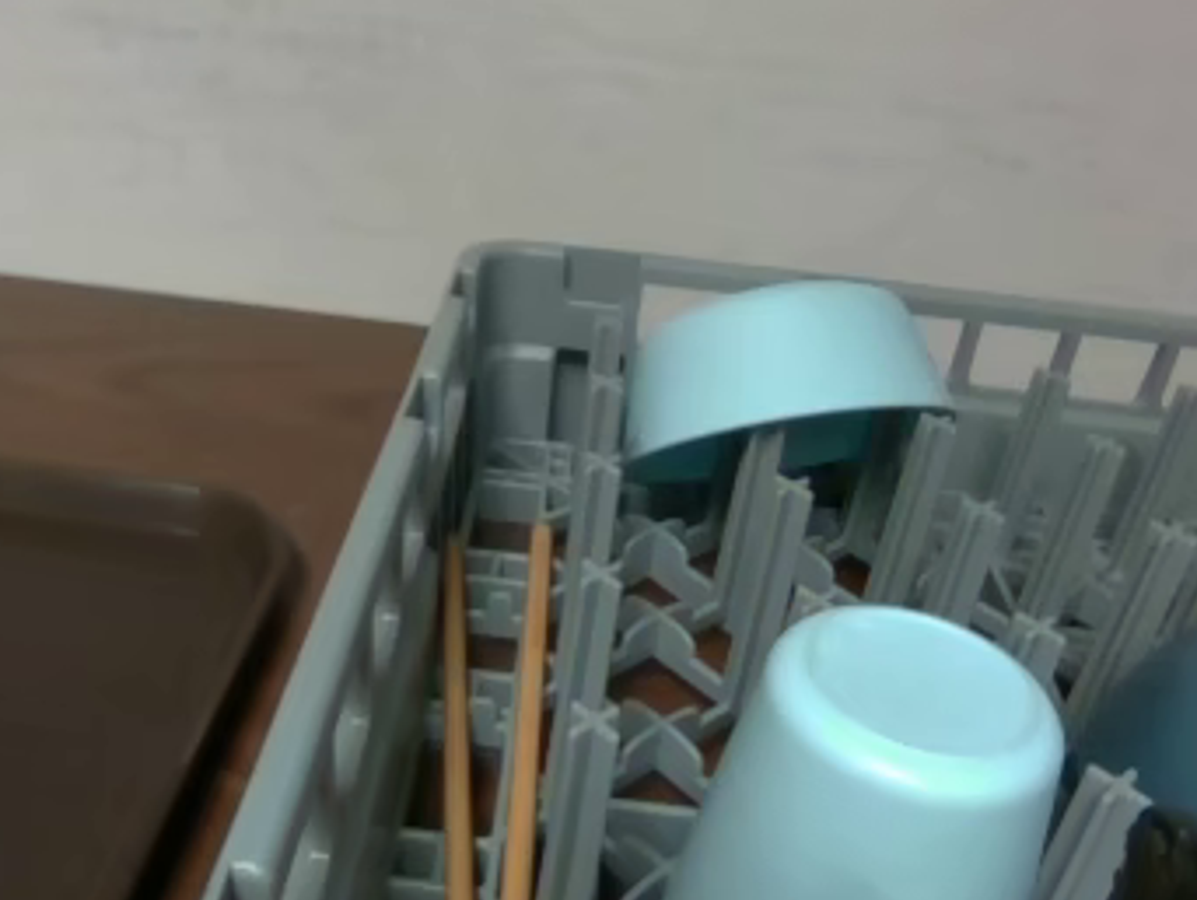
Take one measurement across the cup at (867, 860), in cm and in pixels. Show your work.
Actual span: about 6.4 cm
Opposite edges: (696, 820), (1026, 899)
Span in the image = sqrt((1026 - 696)^2 + (899 - 820)^2) = 339 px
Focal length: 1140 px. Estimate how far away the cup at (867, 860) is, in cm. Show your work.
Distance = focal length * actual span / span in the image = 1140 * 6.4 / 339 = 21.5 cm
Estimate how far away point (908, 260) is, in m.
0.579
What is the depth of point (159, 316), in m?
0.602
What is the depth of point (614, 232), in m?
0.589
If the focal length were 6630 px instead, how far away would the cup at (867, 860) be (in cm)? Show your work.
Distance = focal length * actual span / span in the image = 6630 * 6.4 / 339 = 125.2 cm
